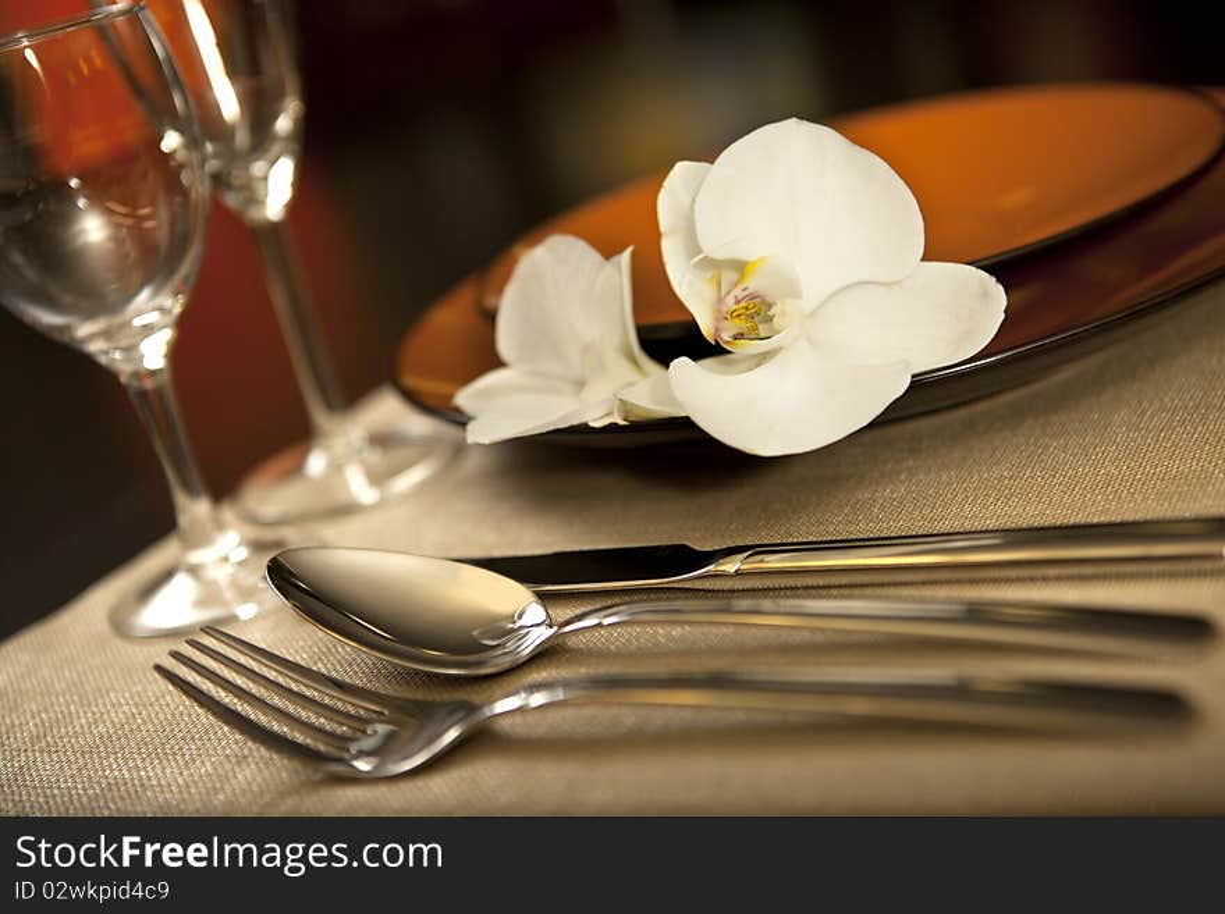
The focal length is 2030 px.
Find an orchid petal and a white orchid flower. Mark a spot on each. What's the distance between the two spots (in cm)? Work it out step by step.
Orchid petal: pixel (785, 399), depth: about 45.0 cm
White orchid flower: pixel (809, 288), depth: about 47.0 cm
Difference across the image: about 2.7 cm
Depth difference = 47.0 - 45.0 = 2.0 cm
Distance = sqrt(difference across the image^2 + depth difference^2) = sqrt(2.7^2 + 2.0^2) = 3.4 cm
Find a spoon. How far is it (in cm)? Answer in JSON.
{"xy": [518, 623], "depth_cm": 43.6}
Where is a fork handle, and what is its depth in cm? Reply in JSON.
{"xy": [874, 699], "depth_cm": 36.5}
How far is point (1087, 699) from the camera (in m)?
0.345
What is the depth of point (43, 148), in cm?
49.4
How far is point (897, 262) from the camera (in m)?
0.465
